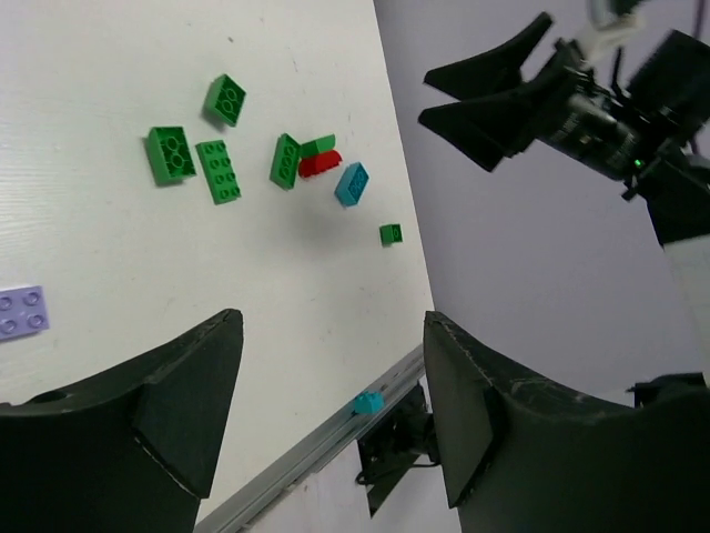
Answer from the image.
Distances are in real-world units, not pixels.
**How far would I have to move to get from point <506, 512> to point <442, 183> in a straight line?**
82.9 centimeters

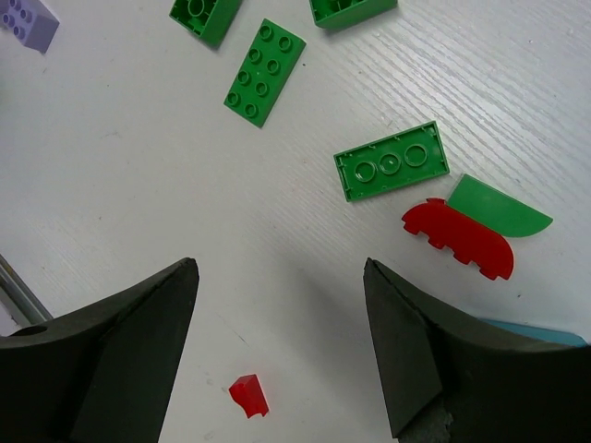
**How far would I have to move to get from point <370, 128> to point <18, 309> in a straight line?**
42.4 centimeters

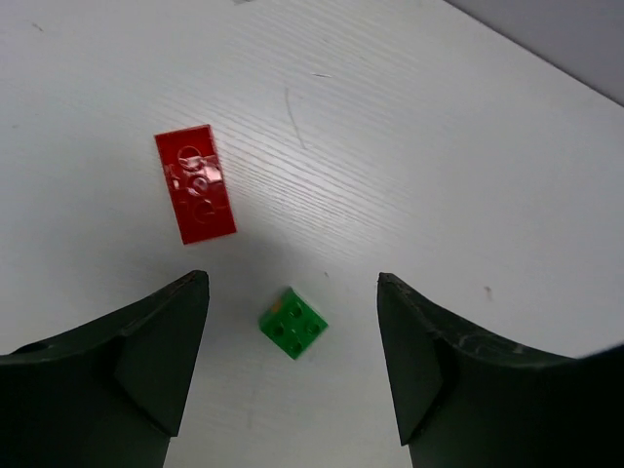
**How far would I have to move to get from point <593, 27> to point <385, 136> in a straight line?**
13.5 centimeters

